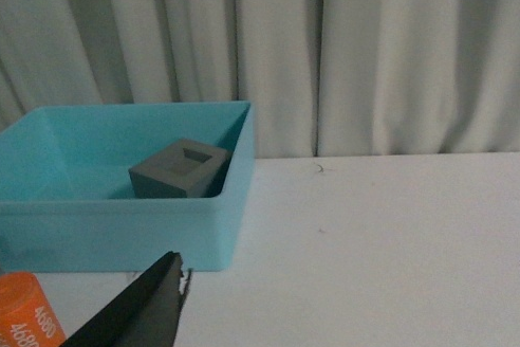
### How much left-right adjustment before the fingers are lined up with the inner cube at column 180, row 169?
0.151 m left

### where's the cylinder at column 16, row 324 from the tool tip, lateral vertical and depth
0.228 m left, 0.200 m down, 0.138 m forward

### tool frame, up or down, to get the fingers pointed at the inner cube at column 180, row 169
Down

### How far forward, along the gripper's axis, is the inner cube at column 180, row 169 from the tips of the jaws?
About 0.343 m

